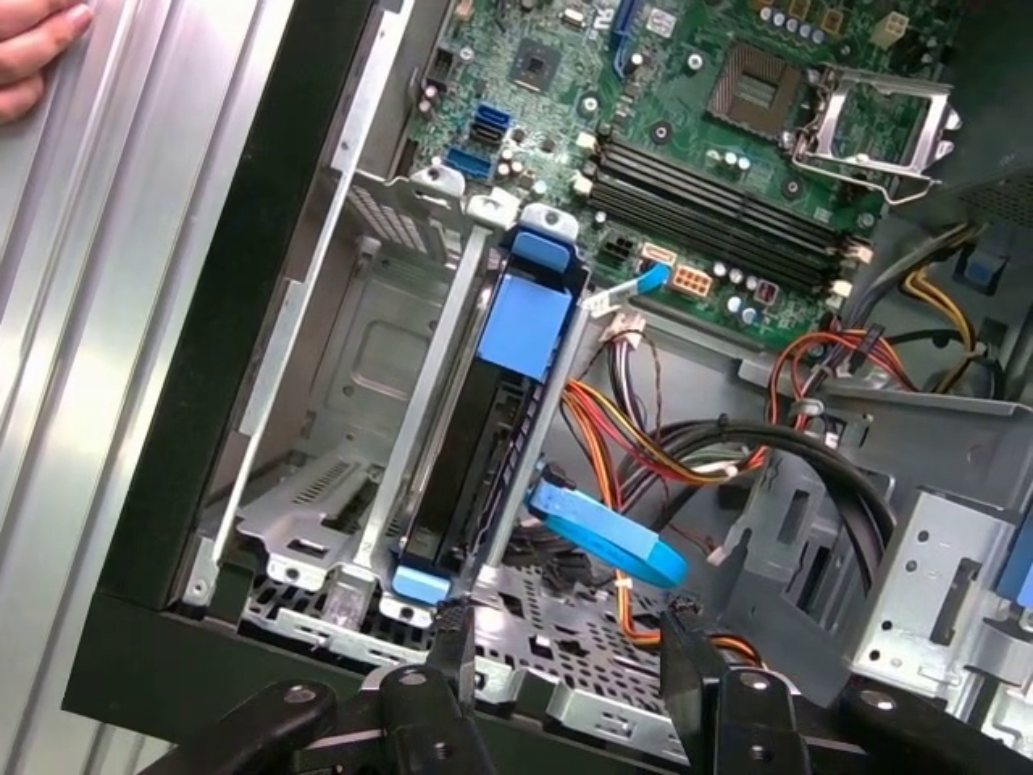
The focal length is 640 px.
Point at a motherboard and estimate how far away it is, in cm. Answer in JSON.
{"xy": [643, 117], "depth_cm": 32.9}
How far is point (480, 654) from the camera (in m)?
0.192
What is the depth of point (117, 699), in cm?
17.4
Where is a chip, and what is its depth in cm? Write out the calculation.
Location: (759, 84)
Edges: (741, 128), (771, 53)
Size in the image = √((771 - 741)² + (128 - 53)²) = 81 px
Real size ≈ 4.2 cm
Distance from the camera = focal length · real size / size in the image = 640 · 4.2 / 81 = 33.2 cm
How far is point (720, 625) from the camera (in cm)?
35.5
